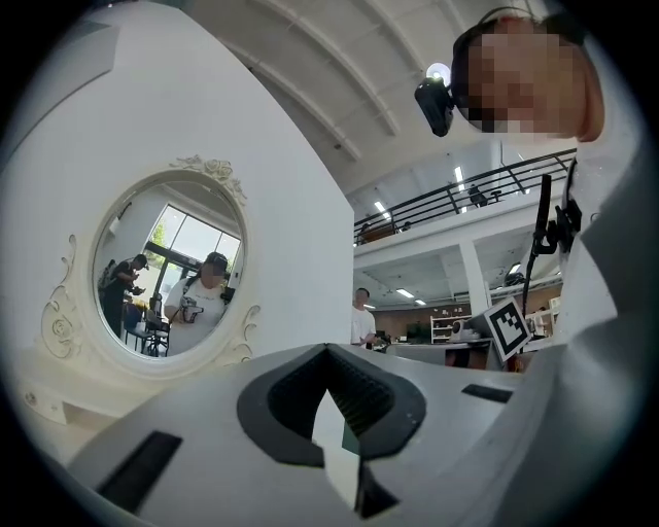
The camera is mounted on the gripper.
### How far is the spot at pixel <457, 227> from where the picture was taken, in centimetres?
213.1 cm

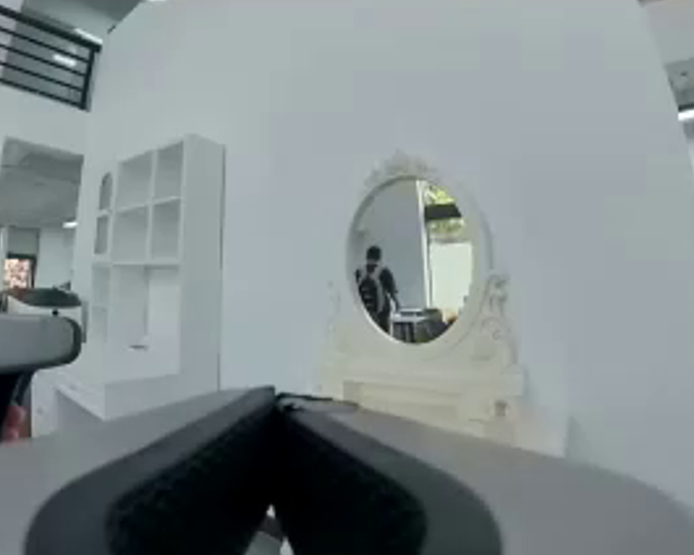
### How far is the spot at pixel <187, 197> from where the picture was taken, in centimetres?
175.4 cm

